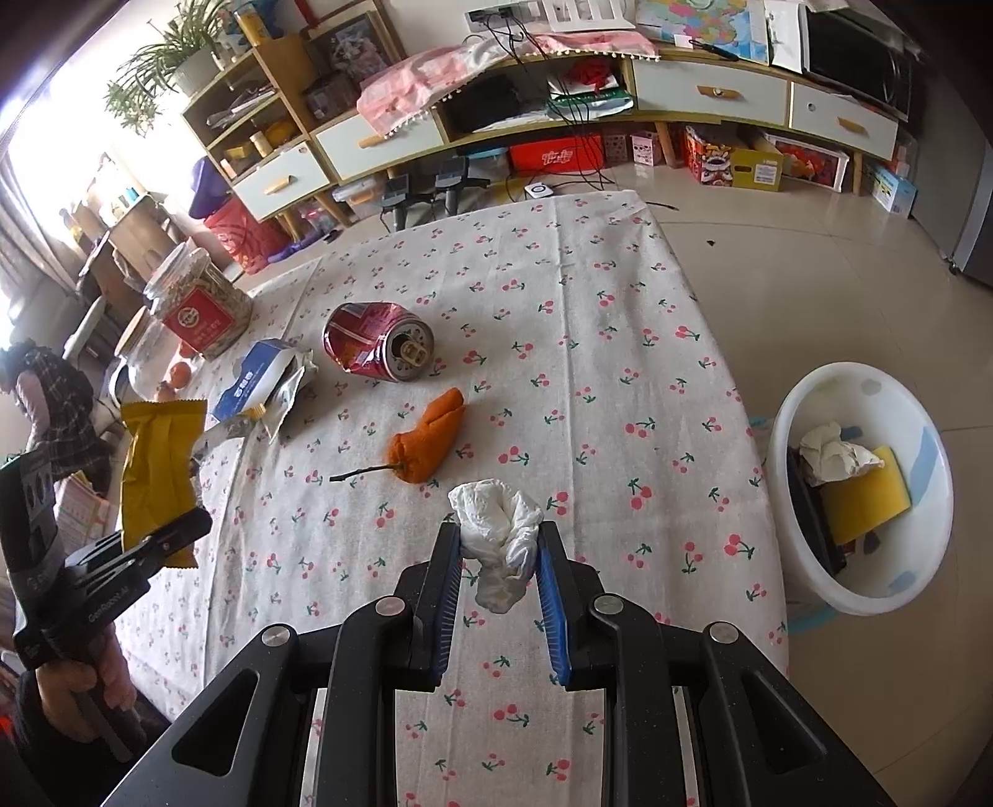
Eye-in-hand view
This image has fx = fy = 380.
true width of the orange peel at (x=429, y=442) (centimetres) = 2.8
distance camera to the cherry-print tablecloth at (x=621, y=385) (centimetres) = 23.5
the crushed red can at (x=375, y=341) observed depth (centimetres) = 27.4
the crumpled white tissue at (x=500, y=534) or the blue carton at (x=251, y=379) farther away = blue carton
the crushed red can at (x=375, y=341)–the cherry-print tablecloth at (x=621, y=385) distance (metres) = 0.181
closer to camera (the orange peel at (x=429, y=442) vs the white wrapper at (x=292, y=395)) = orange peel
